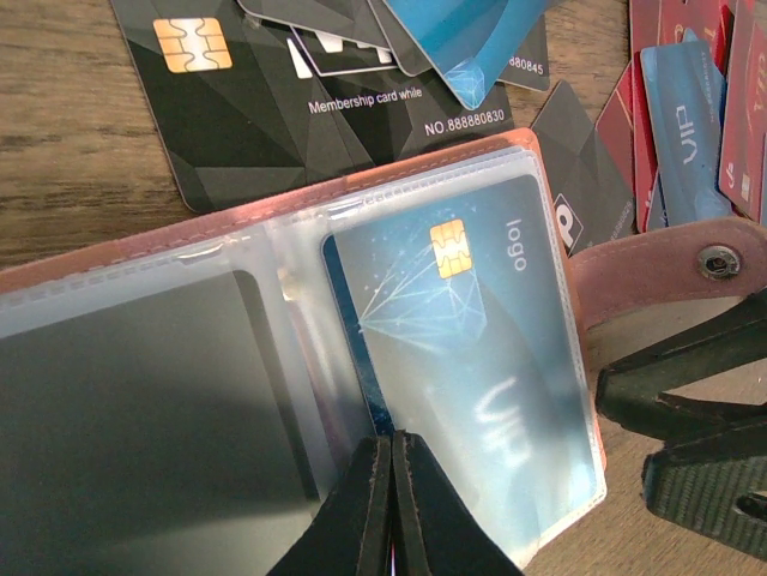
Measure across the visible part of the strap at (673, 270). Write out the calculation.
Physical size ≈ 1.9 cm
Edge pixels: (665, 229), (679, 300)
Apparent size = √((679 − 665)² + (300 − 229)²) = 72 px
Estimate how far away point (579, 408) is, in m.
0.12
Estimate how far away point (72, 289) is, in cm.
6.1
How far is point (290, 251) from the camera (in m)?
0.08
